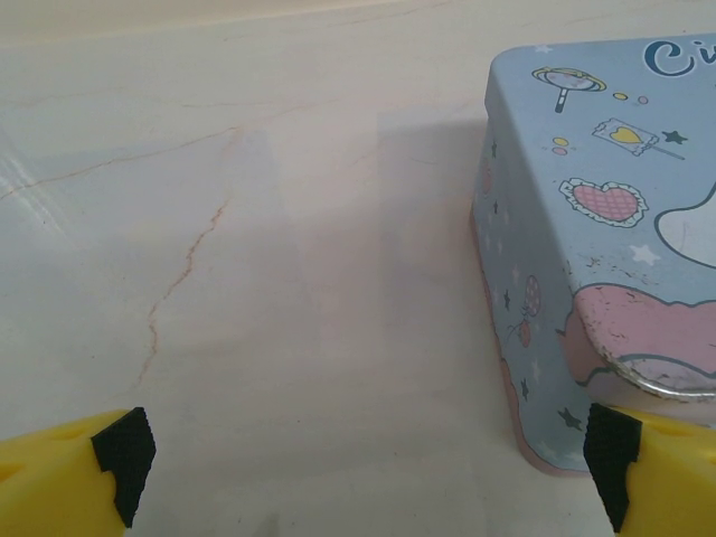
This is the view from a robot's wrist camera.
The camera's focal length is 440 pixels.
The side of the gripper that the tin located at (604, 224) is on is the right.
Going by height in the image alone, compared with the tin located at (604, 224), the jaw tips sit lower.
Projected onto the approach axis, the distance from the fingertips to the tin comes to 1.1 inches.
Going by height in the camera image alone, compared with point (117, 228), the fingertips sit lower.
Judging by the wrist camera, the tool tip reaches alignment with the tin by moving up.
